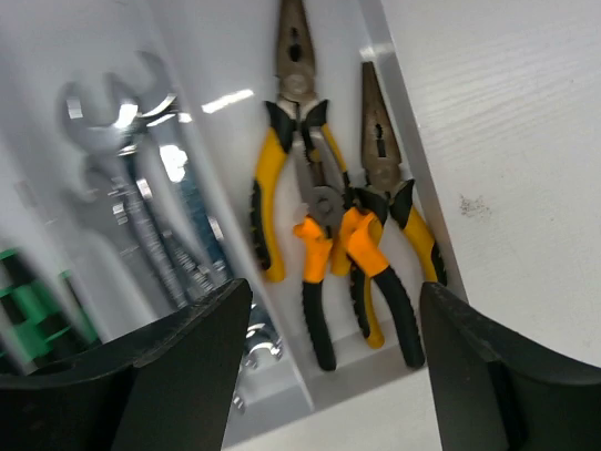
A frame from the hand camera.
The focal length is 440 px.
Is 6 cm more than the distance from the fingertips to the tray seen at (x=411, y=124)?
[a] No [b] Yes
a
Depth estimate for the screwdrivers seen at (x=28, y=301), please.
[a] 40 cm [b] 22 cm
b
The screwdrivers seen at (x=28, y=301) is on the left or the right of the end effector?
[a] left [b] right
a
